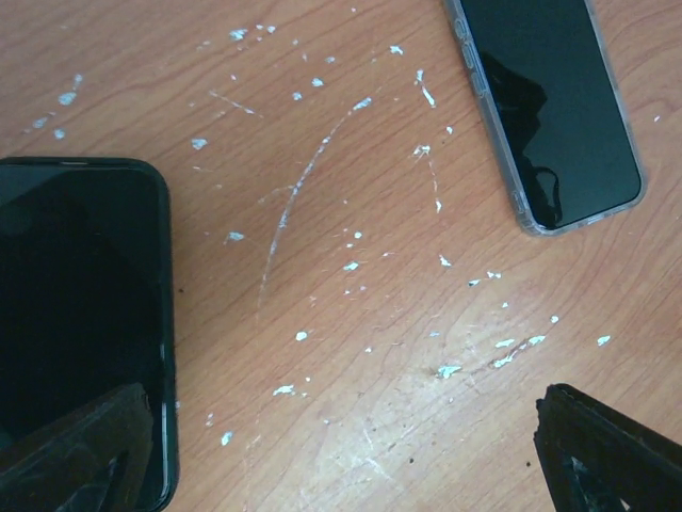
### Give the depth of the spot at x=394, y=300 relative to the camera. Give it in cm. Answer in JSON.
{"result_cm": 20.6}

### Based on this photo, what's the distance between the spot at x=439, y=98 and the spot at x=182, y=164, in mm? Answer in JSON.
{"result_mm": 132}

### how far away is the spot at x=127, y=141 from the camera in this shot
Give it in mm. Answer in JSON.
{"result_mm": 188}

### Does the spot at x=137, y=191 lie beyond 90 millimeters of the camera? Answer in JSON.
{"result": true}

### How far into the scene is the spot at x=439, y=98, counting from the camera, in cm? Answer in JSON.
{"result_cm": 21.5}

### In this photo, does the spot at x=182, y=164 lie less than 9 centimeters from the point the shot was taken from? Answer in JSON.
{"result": false}

